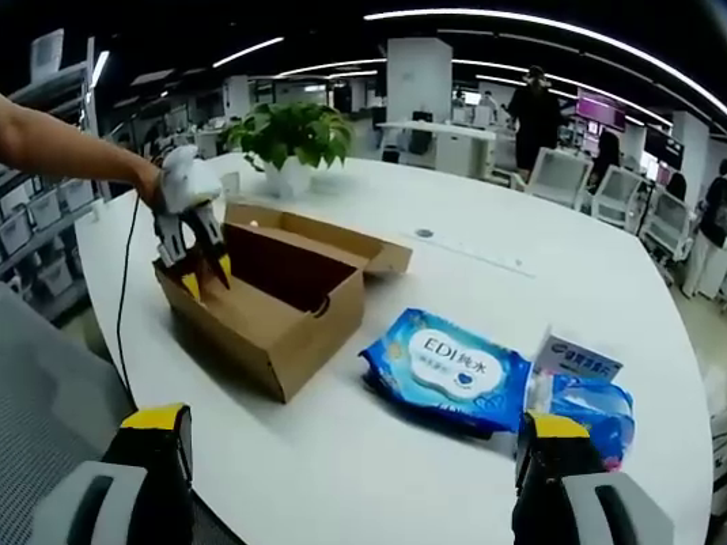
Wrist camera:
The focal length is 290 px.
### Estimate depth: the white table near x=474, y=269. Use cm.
It's 49.7 cm away.

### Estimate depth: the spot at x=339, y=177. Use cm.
100.3 cm, roughly.

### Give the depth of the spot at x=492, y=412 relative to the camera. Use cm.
Around 22.9 cm.

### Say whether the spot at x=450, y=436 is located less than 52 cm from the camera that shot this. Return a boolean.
True

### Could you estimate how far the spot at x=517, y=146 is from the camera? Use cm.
I'd say 230.1 cm.

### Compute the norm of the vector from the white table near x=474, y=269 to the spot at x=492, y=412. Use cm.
Straight line: 31.0 cm.

